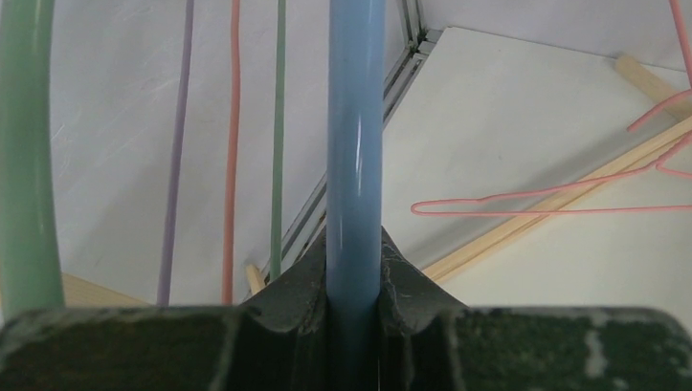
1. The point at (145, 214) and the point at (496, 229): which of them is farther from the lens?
point at (496, 229)
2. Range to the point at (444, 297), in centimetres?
8.3
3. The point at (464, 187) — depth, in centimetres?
55.3
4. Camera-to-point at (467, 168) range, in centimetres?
56.5
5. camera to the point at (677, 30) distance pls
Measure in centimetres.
49.9
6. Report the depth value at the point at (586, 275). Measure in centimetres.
46.3
